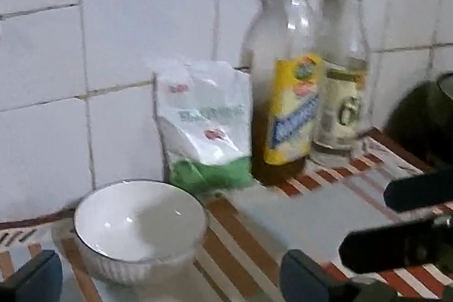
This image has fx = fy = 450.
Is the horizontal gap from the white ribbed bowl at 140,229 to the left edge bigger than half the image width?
no

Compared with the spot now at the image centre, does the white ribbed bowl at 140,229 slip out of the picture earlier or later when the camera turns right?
earlier

